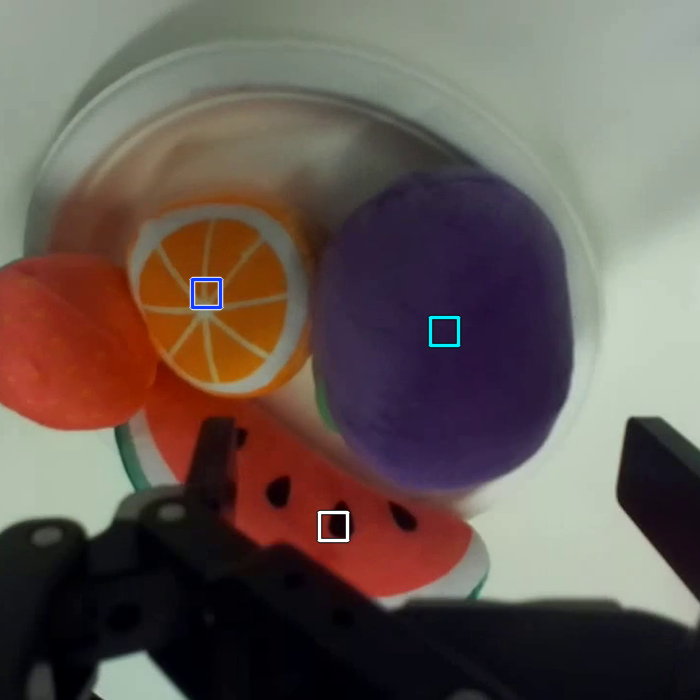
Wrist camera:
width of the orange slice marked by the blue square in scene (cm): 4.6
